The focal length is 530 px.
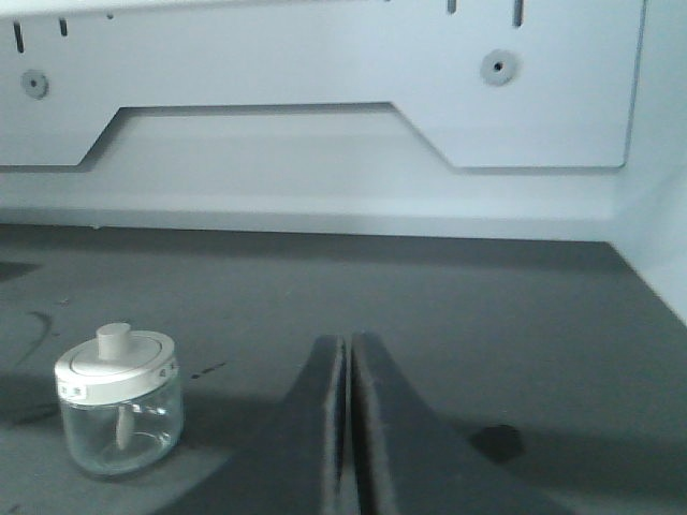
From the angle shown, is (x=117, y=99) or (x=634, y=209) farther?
(x=117, y=99)

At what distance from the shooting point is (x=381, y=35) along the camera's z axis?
0.871 m

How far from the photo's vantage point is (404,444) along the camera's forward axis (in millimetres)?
74

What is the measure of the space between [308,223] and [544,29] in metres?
0.512

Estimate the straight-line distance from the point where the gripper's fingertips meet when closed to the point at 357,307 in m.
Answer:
0.543

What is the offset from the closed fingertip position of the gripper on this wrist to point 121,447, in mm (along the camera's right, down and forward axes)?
(-153, 115, 253)

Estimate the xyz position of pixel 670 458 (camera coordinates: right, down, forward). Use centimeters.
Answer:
(23.9, 16.0, 38.8)

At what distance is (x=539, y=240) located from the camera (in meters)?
0.892

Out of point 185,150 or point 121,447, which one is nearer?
point 121,447

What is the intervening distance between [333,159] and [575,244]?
436mm

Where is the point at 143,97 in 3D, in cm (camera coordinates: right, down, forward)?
(-37.1, -26.8, 100.0)

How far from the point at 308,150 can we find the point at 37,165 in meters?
0.588

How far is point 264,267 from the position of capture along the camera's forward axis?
821 mm

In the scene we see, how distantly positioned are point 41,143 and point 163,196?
0.886 ft

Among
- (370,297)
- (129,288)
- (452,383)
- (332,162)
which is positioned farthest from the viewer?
(332,162)

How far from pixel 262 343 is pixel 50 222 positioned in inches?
31.46

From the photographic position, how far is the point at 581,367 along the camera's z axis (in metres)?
0.511

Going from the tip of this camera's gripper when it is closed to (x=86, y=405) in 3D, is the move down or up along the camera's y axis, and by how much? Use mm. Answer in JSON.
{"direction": "down", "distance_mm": 81}

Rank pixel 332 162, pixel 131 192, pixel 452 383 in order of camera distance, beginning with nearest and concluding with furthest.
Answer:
pixel 452 383, pixel 332 162, pixel 131 192

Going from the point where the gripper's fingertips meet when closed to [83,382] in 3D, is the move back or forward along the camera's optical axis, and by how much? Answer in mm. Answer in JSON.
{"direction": "forward", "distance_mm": 237}

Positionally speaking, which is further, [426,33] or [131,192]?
[131,192]

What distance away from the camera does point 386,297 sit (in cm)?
68.7

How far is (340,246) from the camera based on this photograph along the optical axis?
903 millimetres

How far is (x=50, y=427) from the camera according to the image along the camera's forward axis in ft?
1.468

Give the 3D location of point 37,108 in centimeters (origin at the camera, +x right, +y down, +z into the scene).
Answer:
(-60.0, -25.9, 105.7)

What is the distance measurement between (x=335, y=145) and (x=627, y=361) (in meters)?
0.600

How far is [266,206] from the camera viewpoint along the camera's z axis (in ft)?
3.364
